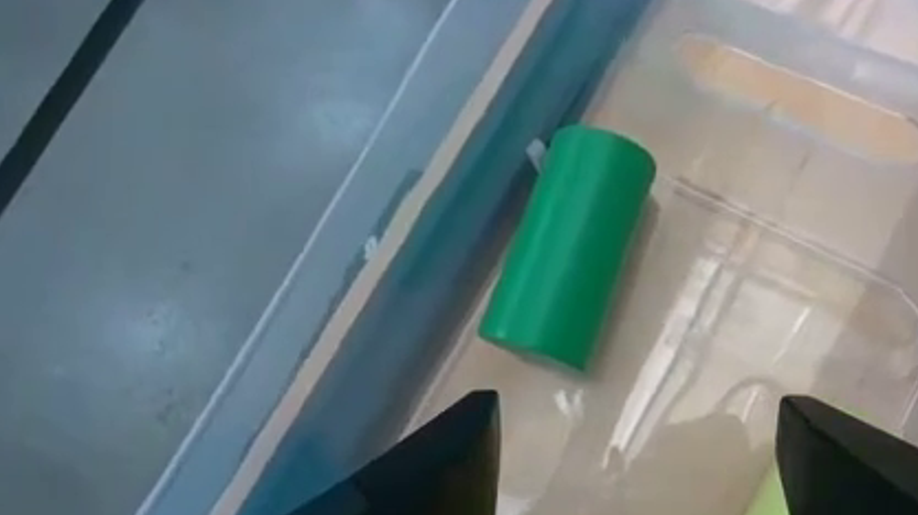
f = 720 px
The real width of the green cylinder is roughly 31 mm.
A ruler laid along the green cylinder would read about 63 mm.
